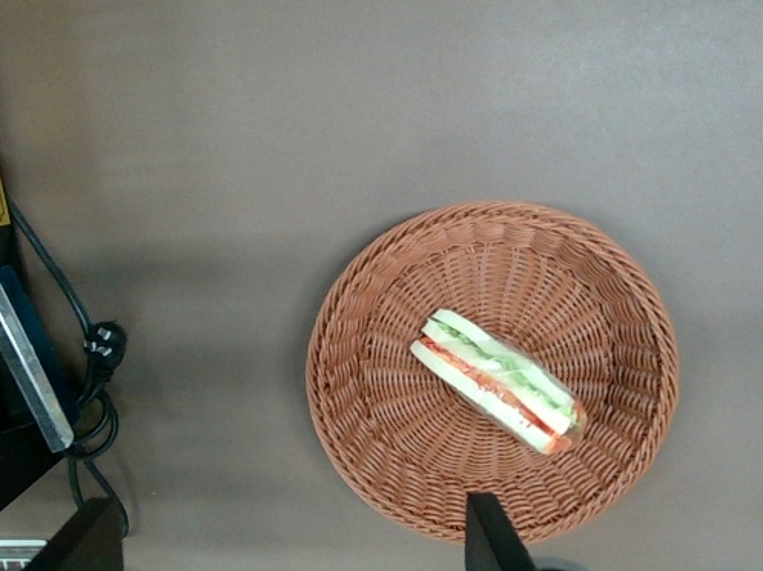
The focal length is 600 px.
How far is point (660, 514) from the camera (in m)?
0.550
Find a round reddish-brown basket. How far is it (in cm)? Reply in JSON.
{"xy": [381, 450], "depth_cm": 53.2}
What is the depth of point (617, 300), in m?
0.469
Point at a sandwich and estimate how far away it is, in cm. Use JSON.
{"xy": [495, 381], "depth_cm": 42.8}
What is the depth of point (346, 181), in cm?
49.9
